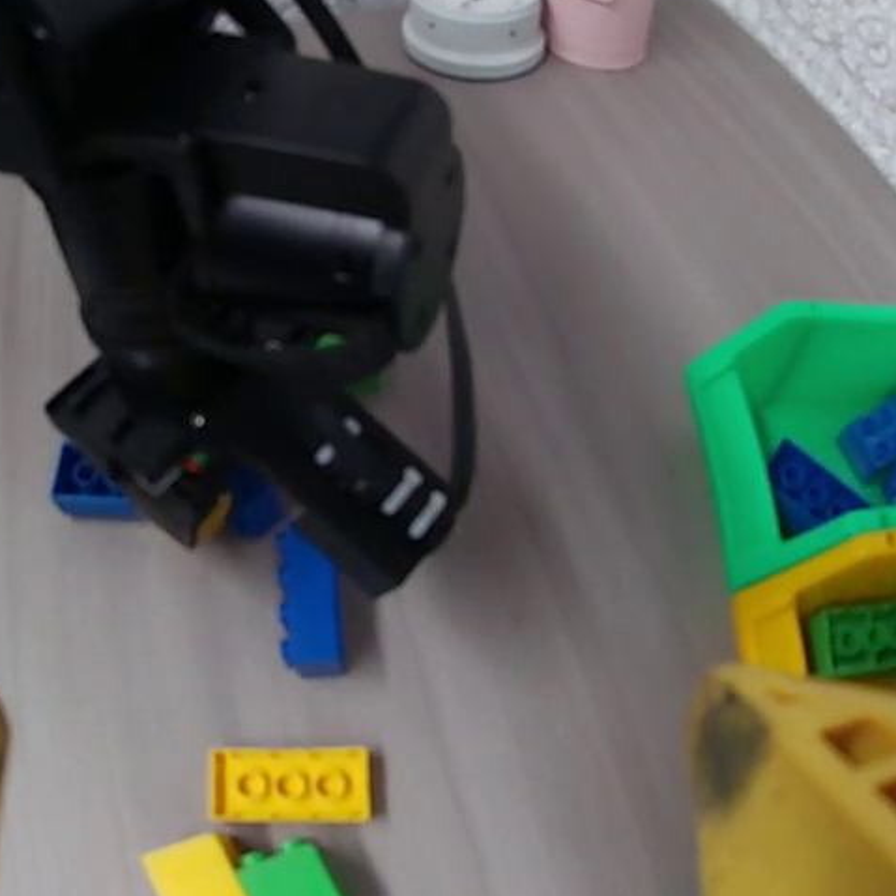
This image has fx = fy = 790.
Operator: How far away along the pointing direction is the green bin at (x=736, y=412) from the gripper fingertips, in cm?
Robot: ~22 cm
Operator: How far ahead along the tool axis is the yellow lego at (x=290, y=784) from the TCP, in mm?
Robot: ~108 mm
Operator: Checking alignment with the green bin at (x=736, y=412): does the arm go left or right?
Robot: Right
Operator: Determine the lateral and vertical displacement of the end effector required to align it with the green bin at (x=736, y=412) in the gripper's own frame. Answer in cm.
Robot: Right 18 cm, then down 10 cm
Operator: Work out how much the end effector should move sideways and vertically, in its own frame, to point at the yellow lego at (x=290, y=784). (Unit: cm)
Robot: Left 3 cm, then down 20 cm
